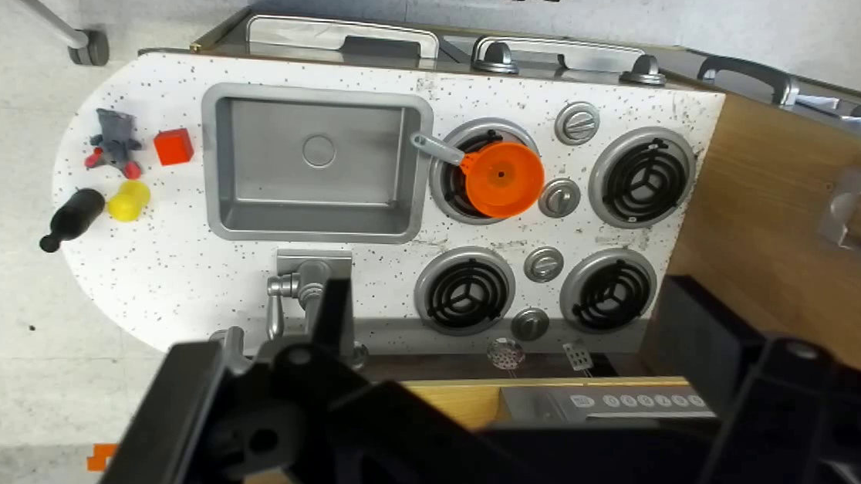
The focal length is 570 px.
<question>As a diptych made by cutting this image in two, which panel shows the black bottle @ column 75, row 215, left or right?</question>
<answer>left</answer>
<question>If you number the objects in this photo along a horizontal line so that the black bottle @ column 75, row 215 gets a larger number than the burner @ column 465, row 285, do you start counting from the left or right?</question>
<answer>right</answer>
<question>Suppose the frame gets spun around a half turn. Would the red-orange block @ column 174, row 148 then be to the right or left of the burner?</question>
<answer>right</answer>
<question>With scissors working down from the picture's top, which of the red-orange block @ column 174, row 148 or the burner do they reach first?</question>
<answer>the red-orange block</answer>
